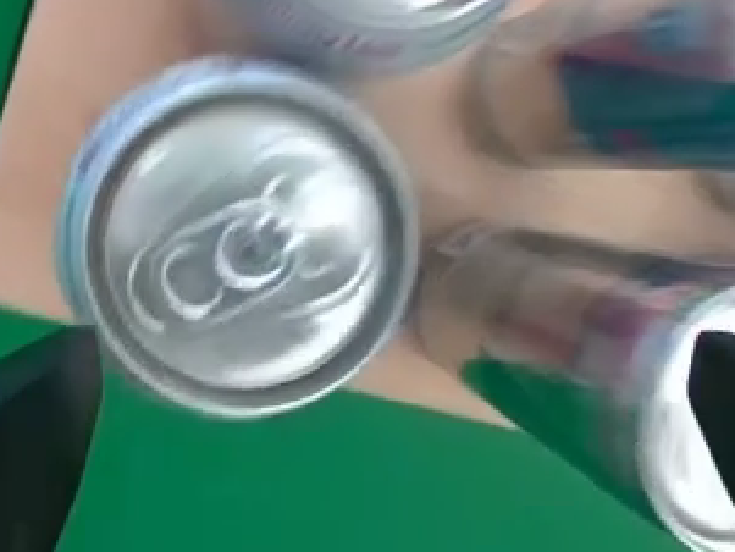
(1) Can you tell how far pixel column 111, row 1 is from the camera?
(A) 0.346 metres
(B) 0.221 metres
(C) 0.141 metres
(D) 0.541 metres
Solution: (B) 0.221 metres
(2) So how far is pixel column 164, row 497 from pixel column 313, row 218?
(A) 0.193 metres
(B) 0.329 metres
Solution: (A) 0.193 metres
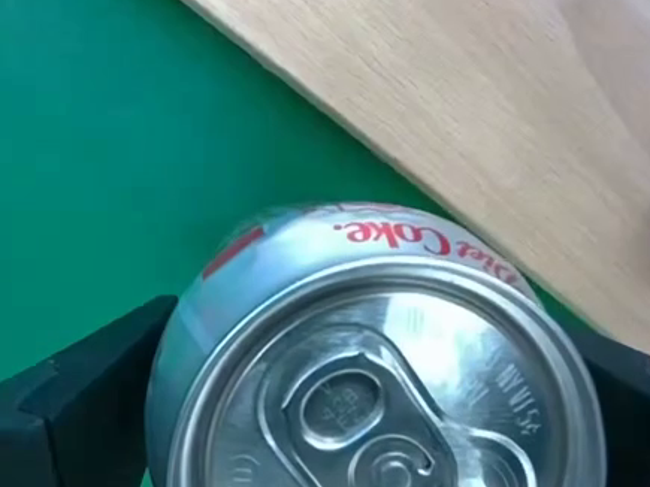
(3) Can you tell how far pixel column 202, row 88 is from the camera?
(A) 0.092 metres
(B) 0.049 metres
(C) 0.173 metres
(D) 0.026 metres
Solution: (C) 0.173 metres
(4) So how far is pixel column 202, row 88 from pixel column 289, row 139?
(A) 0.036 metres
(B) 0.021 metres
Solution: (A) 0.036 metres
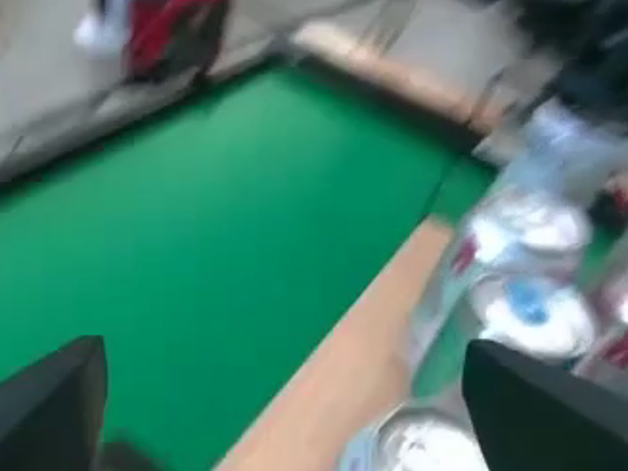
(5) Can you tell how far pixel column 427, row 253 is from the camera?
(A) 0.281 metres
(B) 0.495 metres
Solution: (B) 0.495 metres
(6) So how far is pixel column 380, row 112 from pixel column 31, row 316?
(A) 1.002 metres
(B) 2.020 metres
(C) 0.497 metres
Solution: (C) 0.497 metres
